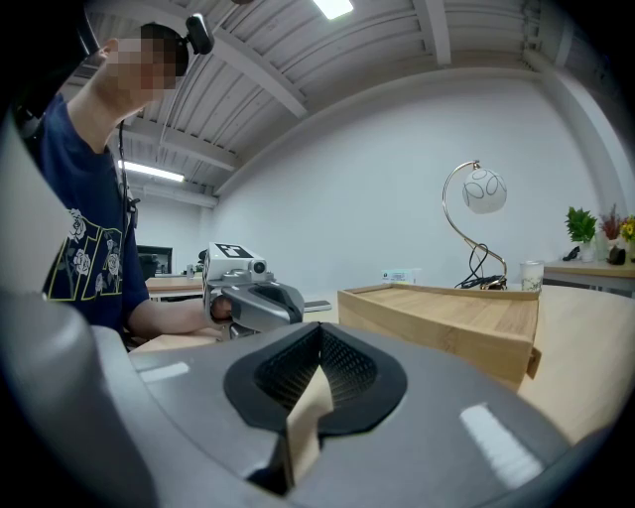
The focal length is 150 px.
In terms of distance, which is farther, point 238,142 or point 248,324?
point 238,142

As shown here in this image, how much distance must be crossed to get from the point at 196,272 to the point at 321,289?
7.217ft

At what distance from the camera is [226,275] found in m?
0.201

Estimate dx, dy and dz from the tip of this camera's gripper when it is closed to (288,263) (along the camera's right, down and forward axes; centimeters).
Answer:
(-35.8, 9.0, 161.6)

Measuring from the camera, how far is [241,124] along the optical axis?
1.854 m

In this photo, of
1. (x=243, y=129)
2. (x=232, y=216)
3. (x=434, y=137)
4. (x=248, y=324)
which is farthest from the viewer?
(x=232, y=216)

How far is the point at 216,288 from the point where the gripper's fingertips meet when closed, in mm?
150

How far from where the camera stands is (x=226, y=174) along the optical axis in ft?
9.382

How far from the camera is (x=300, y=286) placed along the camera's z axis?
5.290 ft

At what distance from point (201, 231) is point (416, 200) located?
4.505m

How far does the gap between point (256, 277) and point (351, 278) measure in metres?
1.139

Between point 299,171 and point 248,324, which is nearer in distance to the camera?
point 248,324

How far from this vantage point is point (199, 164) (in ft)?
8.237

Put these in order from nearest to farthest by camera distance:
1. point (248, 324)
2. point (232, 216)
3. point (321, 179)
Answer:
point (248, 324)
point (321, 179)
point (232, 216)

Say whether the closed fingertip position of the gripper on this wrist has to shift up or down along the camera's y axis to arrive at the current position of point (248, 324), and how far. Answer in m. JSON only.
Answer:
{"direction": "down", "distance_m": 0.030}

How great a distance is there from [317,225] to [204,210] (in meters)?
3.736

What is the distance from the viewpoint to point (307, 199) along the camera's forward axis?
1.598 m

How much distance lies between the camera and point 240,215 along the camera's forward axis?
95.82 inches

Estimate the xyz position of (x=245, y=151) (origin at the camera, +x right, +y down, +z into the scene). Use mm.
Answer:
(-1421, -1924, 2401)

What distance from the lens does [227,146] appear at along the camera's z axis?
2262 millimetres

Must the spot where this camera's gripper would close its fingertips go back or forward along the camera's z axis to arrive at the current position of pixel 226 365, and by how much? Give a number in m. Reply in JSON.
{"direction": "back", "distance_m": 0.064}

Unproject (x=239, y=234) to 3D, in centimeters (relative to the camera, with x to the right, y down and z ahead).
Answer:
(-138.7, -28.8, 241.7)

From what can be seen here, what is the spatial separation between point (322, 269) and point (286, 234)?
0.649 metres

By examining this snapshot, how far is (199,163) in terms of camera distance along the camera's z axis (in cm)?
248.2

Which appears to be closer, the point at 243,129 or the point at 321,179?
the point at 321,179

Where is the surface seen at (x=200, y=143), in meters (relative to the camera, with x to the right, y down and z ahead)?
(-2.125, -1.936, 1.916)

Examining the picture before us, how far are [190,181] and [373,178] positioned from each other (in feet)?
14.485
